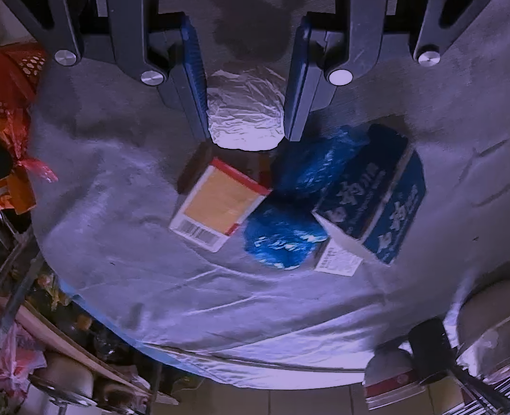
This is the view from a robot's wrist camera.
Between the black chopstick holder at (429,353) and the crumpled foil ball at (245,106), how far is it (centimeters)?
49.5 cm.
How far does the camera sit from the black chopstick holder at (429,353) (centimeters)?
38.7 cm.
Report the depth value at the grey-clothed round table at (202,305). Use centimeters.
37.6 cm.
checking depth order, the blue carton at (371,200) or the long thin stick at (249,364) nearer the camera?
The blue carton.
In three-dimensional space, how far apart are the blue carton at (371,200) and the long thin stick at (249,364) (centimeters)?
45.1 cm.
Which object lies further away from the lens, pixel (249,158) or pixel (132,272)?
Pixel (132,272).
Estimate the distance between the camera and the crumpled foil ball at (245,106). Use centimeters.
11.8 cm.
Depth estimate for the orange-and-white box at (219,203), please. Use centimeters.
20.8 cm.
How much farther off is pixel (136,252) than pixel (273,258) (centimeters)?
9.3 cm.
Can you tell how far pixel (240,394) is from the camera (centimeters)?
134.0 cm.
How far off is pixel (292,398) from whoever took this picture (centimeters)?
127.2 cm.
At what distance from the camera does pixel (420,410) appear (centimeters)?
104.0 cm.
